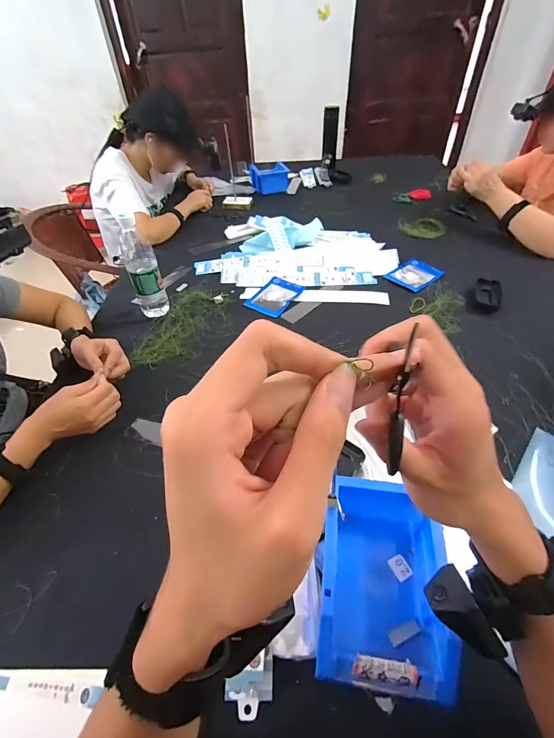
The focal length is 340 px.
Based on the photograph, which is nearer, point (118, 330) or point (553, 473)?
point (553, 473)

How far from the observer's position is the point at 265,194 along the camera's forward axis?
1.438m

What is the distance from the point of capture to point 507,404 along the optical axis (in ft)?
1.962

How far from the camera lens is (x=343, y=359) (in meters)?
0.146

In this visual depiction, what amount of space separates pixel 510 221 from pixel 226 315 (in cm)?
93.5

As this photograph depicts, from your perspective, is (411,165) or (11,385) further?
(411,165)

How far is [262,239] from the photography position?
3.450 ft

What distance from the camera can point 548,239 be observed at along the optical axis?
1.007 metres

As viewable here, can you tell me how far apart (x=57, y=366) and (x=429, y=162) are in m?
2.004

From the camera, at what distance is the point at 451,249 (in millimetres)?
1064

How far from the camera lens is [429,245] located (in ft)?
3.548

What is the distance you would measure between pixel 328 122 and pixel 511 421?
5.410 feet

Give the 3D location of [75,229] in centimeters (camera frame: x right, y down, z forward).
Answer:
(-86.9, -60.5, 146.6)

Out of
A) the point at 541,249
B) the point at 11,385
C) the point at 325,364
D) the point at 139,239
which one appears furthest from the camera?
the point at 541,249

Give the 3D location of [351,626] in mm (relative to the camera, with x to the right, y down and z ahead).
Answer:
(83, 287, 378)

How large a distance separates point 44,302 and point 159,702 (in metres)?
0.785

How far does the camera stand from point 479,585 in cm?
24.0

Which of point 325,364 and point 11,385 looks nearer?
point 325,364

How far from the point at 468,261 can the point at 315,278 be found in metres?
0.453

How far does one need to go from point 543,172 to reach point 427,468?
1.578 metres

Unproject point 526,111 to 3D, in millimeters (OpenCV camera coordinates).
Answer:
(770, -796, 1048)

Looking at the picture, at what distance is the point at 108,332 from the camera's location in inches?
29.63

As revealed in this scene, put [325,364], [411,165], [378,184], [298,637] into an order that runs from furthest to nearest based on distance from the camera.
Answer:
[411,165] > [378,184] > [298,637] > [325,364]
